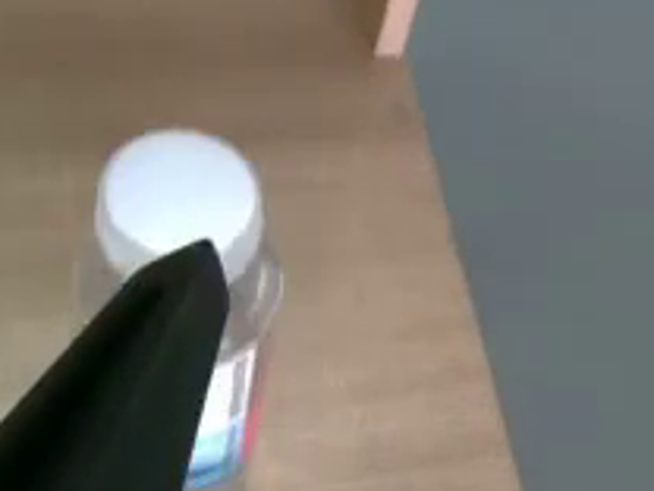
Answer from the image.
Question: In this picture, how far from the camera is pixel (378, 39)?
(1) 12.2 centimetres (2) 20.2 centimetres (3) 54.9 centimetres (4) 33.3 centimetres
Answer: (3)

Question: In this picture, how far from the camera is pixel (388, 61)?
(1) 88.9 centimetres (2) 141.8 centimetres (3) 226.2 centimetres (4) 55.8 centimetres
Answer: (4)

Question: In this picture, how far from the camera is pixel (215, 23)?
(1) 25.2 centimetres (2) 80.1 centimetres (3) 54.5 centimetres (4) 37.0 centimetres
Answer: (3)

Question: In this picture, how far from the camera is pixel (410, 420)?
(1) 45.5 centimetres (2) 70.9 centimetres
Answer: (1)

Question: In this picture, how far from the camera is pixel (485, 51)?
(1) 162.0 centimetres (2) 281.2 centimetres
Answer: (1)

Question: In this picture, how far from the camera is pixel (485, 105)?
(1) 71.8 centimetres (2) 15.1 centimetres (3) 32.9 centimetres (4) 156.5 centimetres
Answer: (4)

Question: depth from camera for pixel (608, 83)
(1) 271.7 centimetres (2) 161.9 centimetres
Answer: (2)

